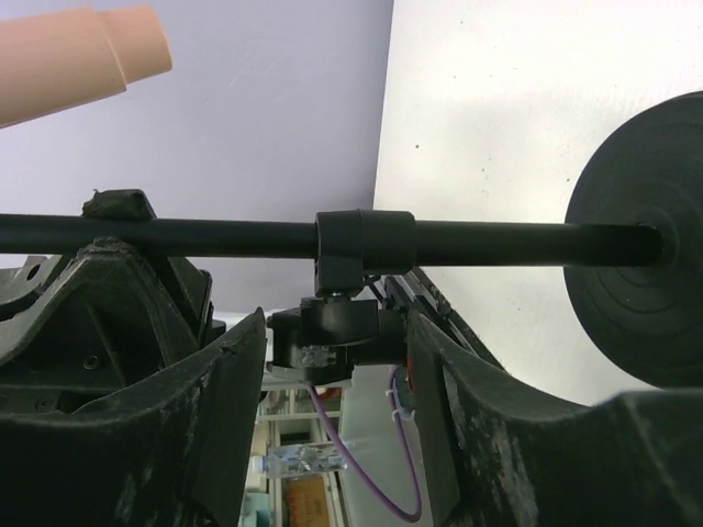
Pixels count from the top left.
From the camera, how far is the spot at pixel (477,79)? The spot at pixel (477,79) lies at roughly 13.5 inches from the camera.
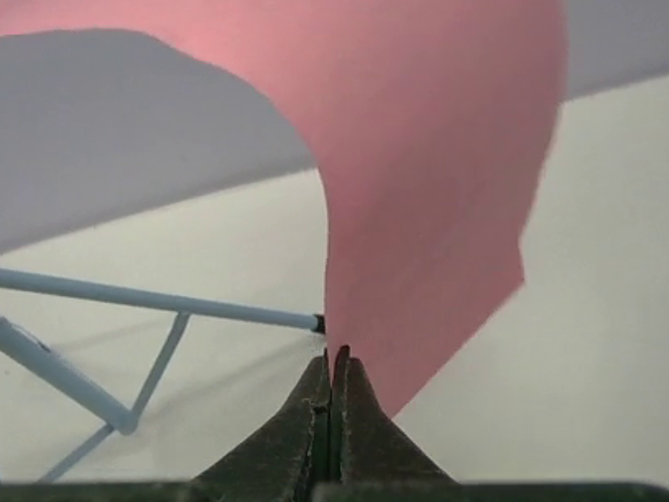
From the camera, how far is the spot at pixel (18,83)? The spot at pixel (18,83) lies at roughly 27.6 inches from the camera.
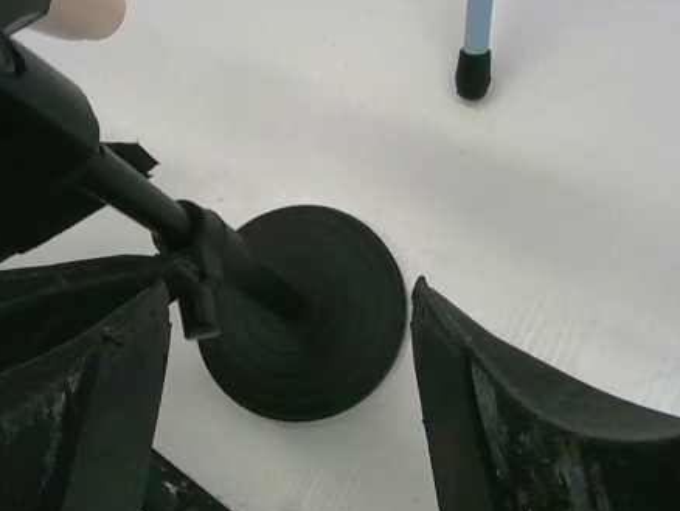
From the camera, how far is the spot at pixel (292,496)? The spot at pixel (292,496) lies at roughly 12.0 inches from the camera.
